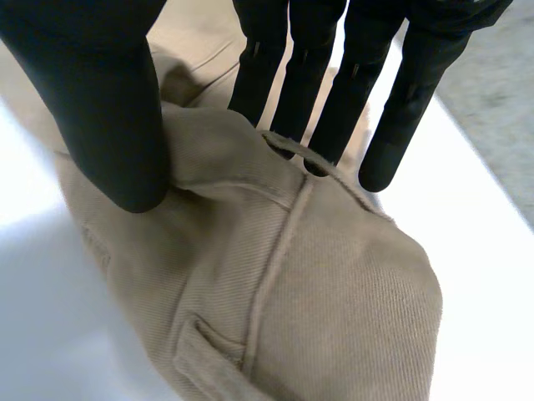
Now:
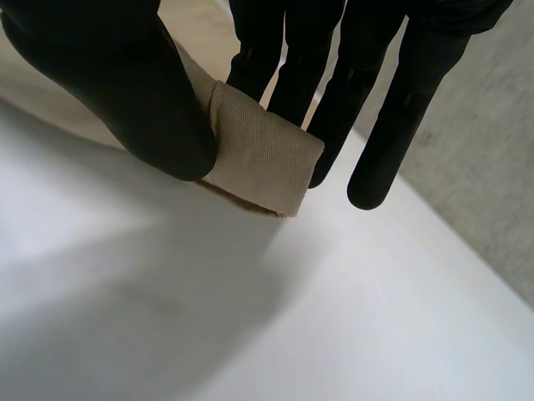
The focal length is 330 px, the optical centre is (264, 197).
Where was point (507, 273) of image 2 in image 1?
out of view
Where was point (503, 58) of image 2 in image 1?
out of view
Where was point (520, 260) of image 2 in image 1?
out of view
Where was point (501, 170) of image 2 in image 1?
out of view
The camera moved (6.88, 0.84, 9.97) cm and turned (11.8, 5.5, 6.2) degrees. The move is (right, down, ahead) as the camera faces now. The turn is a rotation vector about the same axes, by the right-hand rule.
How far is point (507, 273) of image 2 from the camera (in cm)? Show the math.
In image 1: out of view, so can't triangulate
Depth by eye ≈ 49.5 cm
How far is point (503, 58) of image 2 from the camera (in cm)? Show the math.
In image 1: out of view, so can't triangulate
Depth by eye ≈ 43.6 cm
